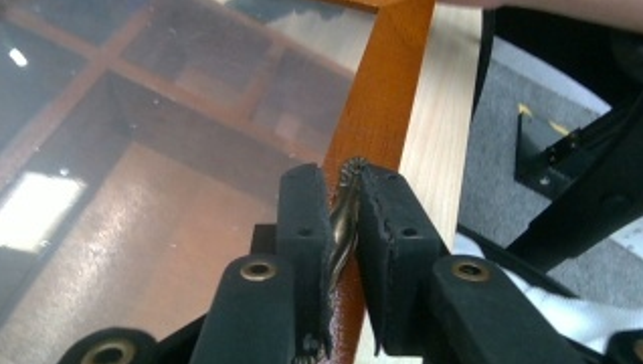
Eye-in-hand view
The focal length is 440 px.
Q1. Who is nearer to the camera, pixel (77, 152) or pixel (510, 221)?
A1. pixel (77, 152)

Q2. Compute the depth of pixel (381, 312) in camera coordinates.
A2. about 3 inches

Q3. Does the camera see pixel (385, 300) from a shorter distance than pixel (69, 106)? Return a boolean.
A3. true

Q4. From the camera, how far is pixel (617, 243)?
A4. about 61 inches

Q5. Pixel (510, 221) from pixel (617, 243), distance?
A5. about 18 inches

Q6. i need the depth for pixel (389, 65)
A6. about 7 inches

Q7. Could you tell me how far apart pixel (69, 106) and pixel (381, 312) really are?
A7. about 6 inches

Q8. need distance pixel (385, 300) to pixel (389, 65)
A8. about 5 inches

